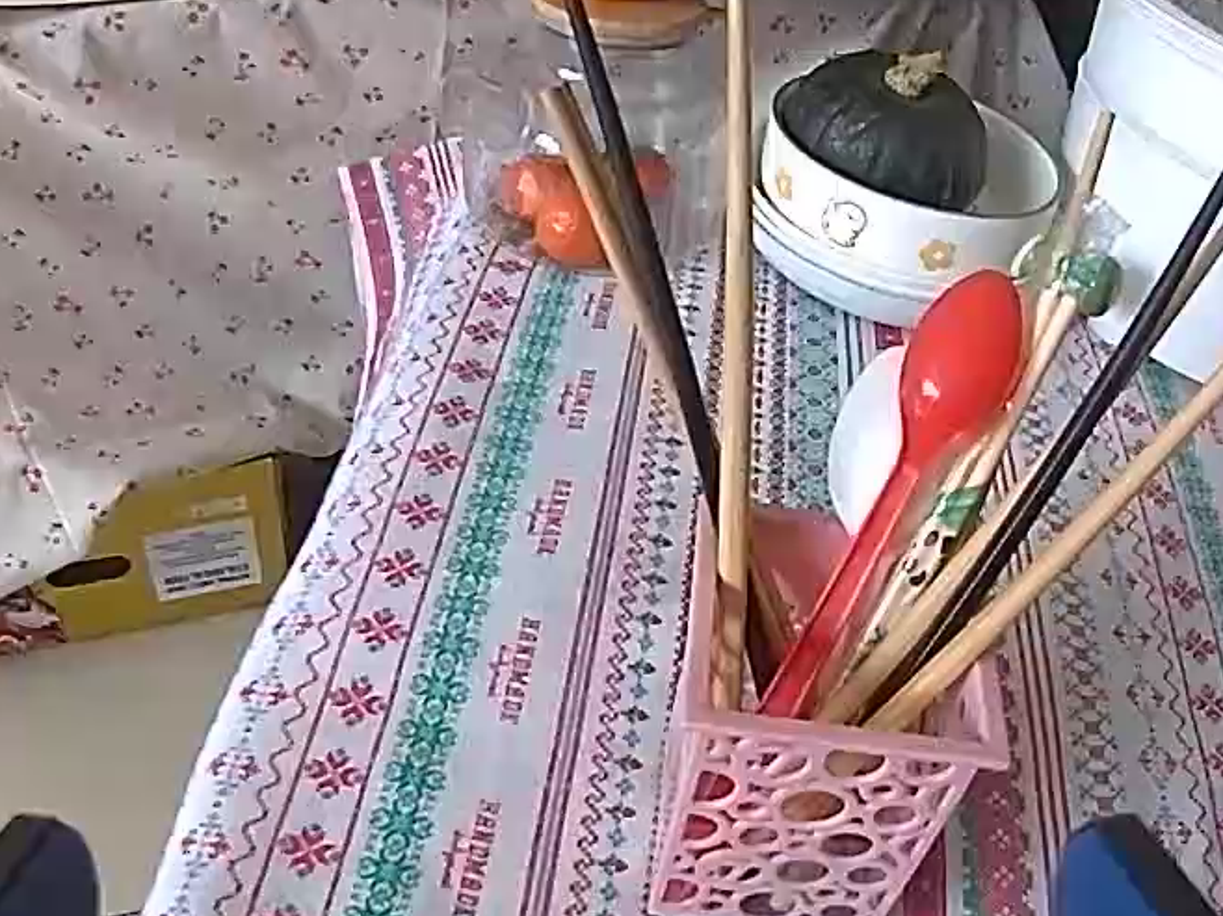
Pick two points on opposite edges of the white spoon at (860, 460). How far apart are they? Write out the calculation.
True size ≈ 4.8 cm
Edges: (849, 530), (879, 351)
Size in pixels = √((879 - 849)² + (530 - 351)²) = 181 px
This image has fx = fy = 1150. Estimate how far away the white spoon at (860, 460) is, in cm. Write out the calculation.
Distance = focal length · true size / size in pixels = 1150 · 4.8 / 181 = 30.5 cm
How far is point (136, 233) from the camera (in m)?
0.63
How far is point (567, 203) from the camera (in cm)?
52.4
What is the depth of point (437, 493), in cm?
42.3
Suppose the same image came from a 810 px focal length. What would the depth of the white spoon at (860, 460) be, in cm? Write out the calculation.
Distance = focal length · true size / size in pixels = 810 · 4.8 / 181 = 21.5 cm
